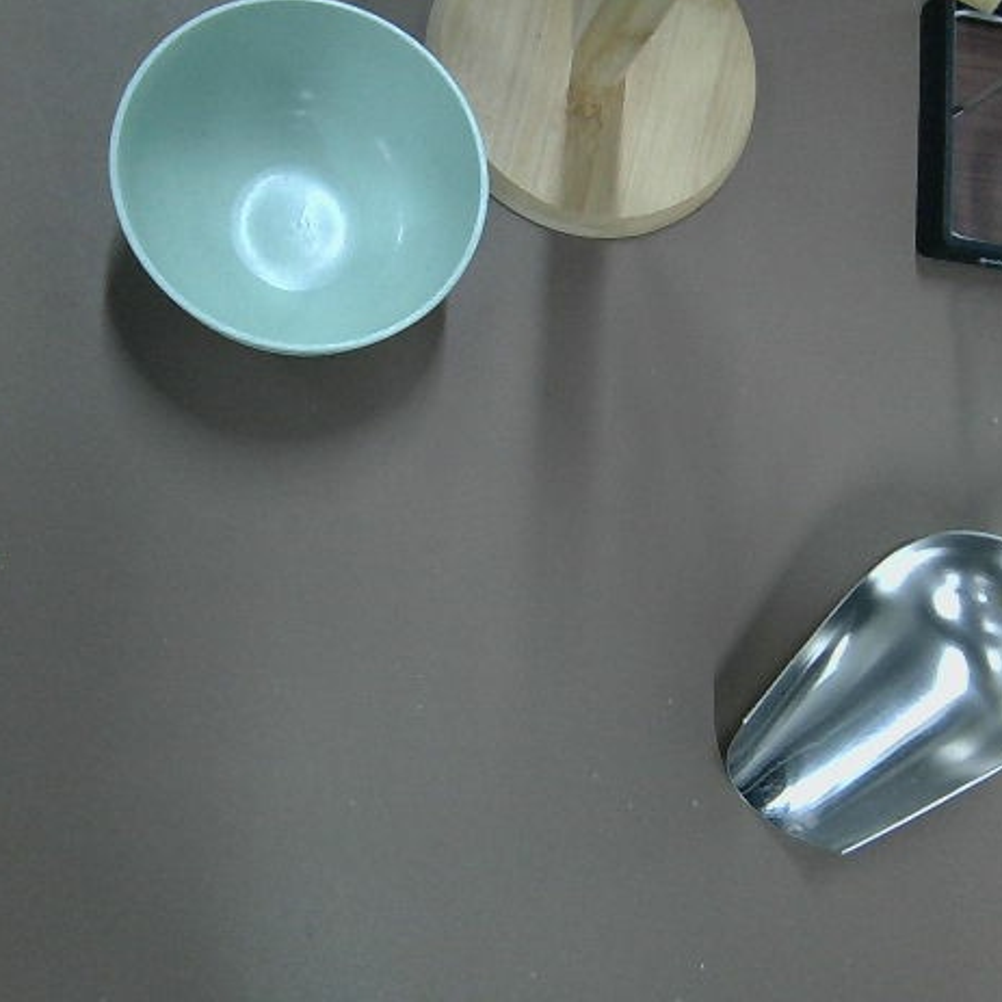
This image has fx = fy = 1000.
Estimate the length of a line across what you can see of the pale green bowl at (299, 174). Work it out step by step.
Physical size ≈ 13.3 cm
Edges: (111, 175), (485, 175)
Size in pixels = 485 - 111 = 374 px
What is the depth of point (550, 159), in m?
0.425
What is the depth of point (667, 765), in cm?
41.1
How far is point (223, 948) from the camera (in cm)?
37.2
